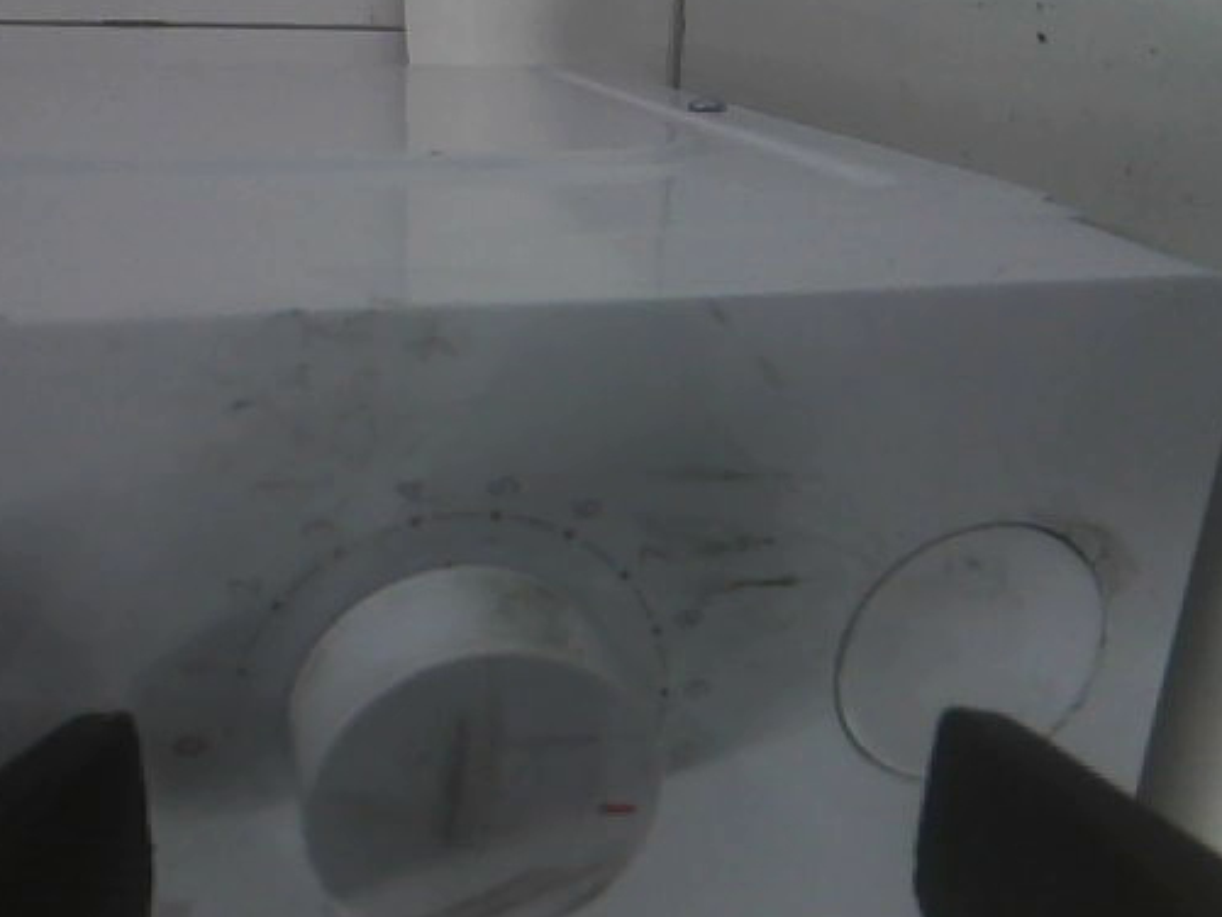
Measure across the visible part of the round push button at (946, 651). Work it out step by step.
Actual span ≈ 3.5 cm
Edges: (836, 691), (1104, 595)
Span in the image = √((1104 - 836)² + (691 - 595)²) = 285 px
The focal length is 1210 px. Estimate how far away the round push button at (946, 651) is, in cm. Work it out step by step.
Depth = focal length · actual span / span in the image = 1210 · 3.5 / 285 = 14.9 cm
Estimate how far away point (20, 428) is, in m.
0.114
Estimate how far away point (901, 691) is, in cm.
14.7
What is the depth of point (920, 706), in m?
0.148
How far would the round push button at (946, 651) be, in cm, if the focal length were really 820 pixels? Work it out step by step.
Depth = focal length · actual span / span in the image = 820 · 3.5 / 285 = 10.1 cm
